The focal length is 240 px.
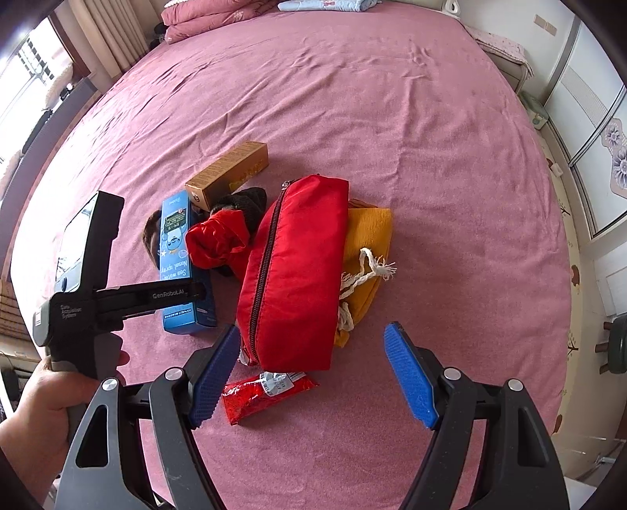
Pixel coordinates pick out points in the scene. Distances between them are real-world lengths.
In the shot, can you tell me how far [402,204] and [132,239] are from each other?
407mm

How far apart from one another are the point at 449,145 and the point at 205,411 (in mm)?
427

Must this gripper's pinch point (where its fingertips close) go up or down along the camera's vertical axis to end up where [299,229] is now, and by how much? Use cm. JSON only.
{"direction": "up", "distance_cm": 6.6}

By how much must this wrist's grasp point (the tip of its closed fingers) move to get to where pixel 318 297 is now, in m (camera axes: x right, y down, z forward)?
(0.004, -0.010, 0.054)

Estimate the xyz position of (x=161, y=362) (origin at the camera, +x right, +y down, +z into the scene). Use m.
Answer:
(-0.195, 0.128, 0.249)

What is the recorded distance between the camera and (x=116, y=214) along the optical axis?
0.126 meters

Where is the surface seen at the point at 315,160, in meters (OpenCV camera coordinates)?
(0.005, -0.146, 0.317)

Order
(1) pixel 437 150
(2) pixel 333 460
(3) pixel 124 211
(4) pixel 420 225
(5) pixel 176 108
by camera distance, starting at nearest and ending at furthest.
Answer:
(2) pixel 333 460 → (4) pixel 420 225 → (1) pixel 437 150 → (3) pixel 124 211 → (5) pixel 176 108

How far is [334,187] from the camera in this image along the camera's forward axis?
0.222 meters

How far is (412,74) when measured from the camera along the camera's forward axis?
1.253 ft

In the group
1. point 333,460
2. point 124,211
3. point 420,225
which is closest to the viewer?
point 333,460

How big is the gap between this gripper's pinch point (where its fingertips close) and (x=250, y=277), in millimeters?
109

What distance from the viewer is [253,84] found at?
0.413m

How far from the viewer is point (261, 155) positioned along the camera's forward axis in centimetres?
30.3

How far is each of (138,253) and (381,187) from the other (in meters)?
0.365

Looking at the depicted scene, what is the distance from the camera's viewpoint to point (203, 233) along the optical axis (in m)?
0.228

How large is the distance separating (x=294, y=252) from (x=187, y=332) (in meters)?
0.155

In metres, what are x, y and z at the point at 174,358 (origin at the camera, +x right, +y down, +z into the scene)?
(-0.172, 0.118, 0.249)

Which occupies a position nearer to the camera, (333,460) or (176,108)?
(333,460)

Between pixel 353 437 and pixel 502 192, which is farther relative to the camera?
pixel 502 192

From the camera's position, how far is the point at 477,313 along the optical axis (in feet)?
0.746

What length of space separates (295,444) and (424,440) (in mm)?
141

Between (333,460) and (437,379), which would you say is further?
(333,460)

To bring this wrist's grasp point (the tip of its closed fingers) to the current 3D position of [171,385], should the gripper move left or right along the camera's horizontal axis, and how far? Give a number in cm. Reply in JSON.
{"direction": "left", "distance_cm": 5.0}

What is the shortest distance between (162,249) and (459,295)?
353 mm

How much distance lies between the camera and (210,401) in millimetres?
73

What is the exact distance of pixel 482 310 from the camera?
0.227m
